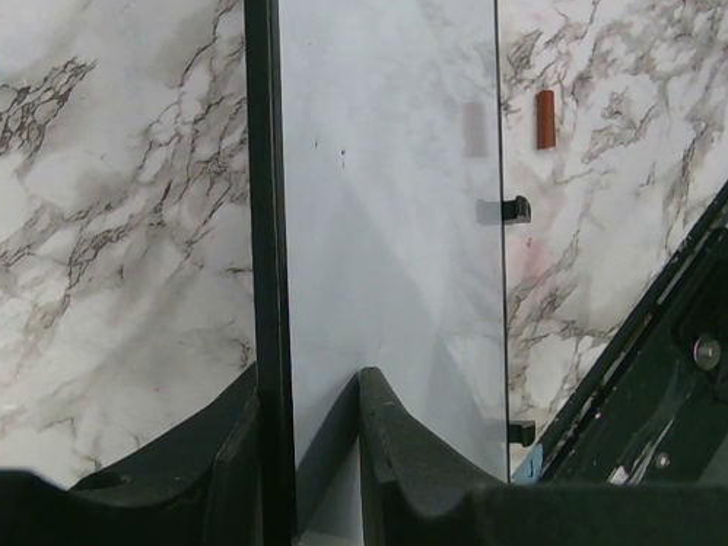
How far is point <326, 351> from me, looking through this camera? Measure in centimeters. Just the number.

12.6

In three-dimensional space, how far apart are point <326, 351> and point <299, 377>? Measure in centimeters. Just the number.

1.3

If you stretched a string from point <50, 146> straight to point <450, 365>, how long would it be? Measure in centimeters. Just the number.

23.8

Please report how much more distance separates the camera from point <139, 62> than from point <450, 365>. Measure in centimeters. Just the number.

9.8

Farther one, point <50, 146> or point <299, 377>?

point <50, 146>

Tell me the distance from the viewpoint to point <295, 486>. Measure in centimeters. Just the number.

11.3

What is the distance between the camera and point <619, 336>? Measure in centimeters. Just the number.

45.2

Compute the norm of the vector from point <139, 62> to point <619, 336>. Measure in centimeters. Just the number.

38.9

